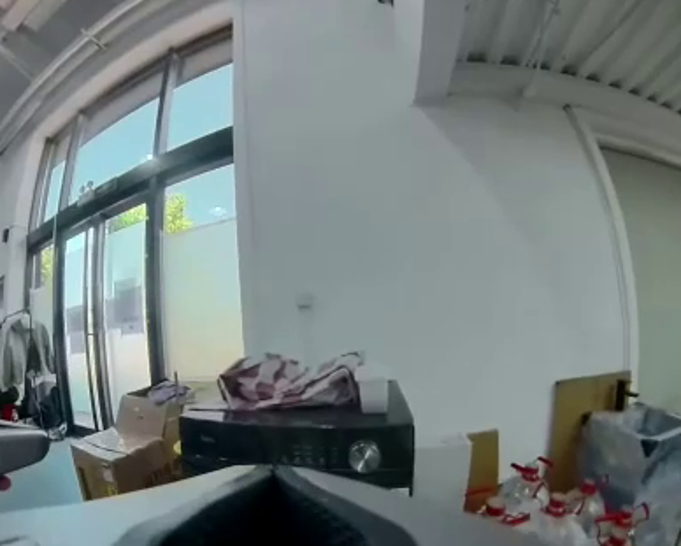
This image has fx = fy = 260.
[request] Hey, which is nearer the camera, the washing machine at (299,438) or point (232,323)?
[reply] washing machine at (299,438)
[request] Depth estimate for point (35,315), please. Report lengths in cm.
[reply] 192.1
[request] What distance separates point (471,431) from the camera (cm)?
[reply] 118.1
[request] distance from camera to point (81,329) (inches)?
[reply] 71.6
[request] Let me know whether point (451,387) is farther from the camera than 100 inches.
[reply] No.
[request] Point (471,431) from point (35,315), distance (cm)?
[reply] 448.3
